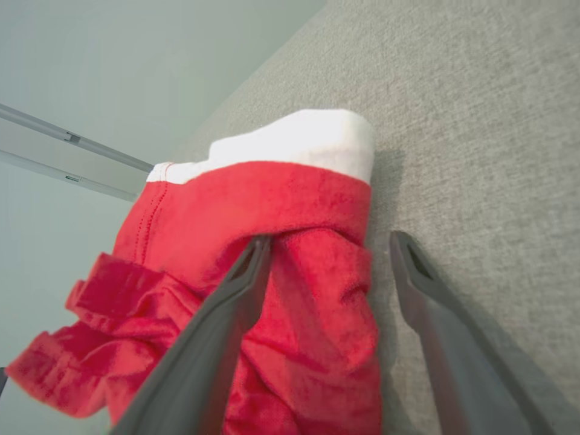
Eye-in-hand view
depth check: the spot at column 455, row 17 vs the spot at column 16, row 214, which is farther the spot at column 16, row 214
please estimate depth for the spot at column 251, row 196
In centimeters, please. about 10.5 cm
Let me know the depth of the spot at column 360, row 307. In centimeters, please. about 9.1 cm
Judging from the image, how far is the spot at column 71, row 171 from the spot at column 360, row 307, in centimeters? about 106.6 cm
